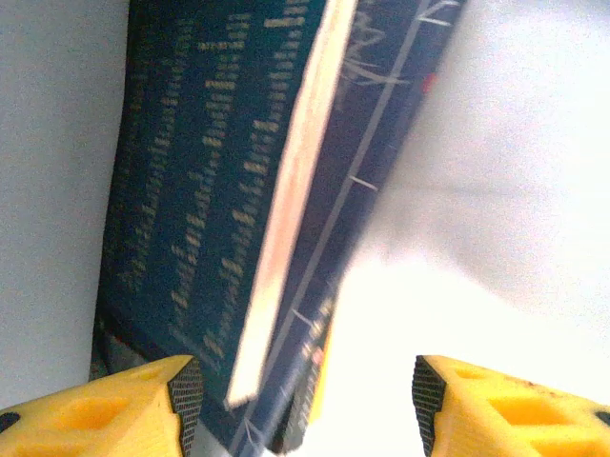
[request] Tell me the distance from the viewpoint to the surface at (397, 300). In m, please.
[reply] 0.167 m from the camera.
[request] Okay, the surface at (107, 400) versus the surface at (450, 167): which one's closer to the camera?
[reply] The surface at (107, 400) is closer.
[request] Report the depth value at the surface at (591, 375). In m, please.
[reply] Estimated at 0.122 m.
